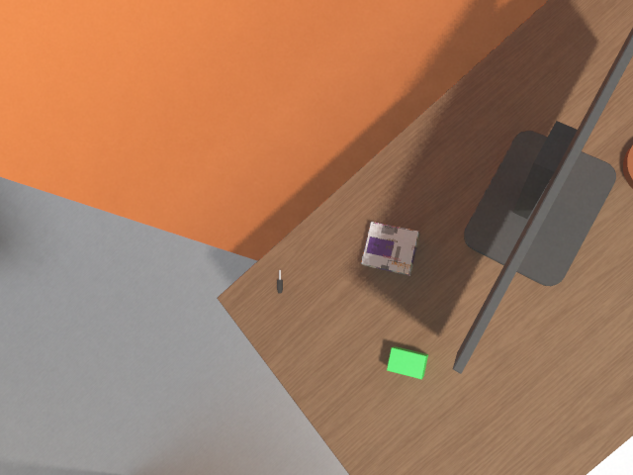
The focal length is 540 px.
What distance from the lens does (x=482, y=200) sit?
86.9 centimetres

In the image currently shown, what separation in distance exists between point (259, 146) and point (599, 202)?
60.6 centimetres

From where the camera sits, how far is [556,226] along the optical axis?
83.2 centimetres

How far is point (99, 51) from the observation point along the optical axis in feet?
2.099

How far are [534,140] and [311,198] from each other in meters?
0.667

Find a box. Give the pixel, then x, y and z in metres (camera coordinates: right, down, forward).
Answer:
[391, 248], at (0.123, 0.019, 0.878)

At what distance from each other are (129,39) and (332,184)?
2.742 ft

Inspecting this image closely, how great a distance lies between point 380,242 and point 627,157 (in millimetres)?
405

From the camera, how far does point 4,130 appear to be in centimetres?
64.1

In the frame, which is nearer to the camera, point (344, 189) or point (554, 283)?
point (554, 283)

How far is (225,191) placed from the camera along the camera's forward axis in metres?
1.088

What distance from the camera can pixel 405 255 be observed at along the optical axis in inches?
34.24

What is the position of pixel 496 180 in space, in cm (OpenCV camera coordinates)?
(29.4, -9.3, 86.9)

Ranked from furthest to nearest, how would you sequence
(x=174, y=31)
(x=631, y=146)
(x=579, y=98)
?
(x=579, y=98)
(x=631, y=146)
(x=174, y=31)

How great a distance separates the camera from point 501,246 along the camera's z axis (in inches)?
33.44

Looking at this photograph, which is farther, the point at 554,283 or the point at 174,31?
the point at 554,283

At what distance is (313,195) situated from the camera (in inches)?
55.41

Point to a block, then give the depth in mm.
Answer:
(407, 362), 818 mm

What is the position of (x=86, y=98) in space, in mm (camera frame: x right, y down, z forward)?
(-283, -172, 681)

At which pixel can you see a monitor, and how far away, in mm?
(566, 214), 831 mm
